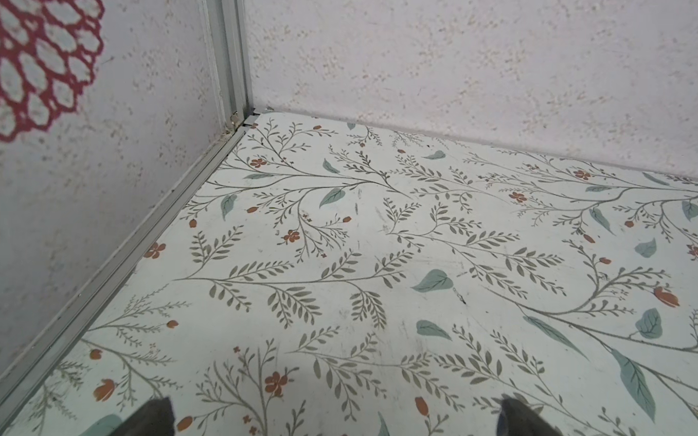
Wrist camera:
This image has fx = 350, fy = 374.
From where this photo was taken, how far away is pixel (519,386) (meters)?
about 0.211 m

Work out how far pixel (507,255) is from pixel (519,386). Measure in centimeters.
about 10.5 cm

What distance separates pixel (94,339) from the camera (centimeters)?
about 21.0 cm

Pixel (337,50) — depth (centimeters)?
about 41.9 cm

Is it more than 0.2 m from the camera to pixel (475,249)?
yes

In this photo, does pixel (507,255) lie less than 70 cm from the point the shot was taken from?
yes

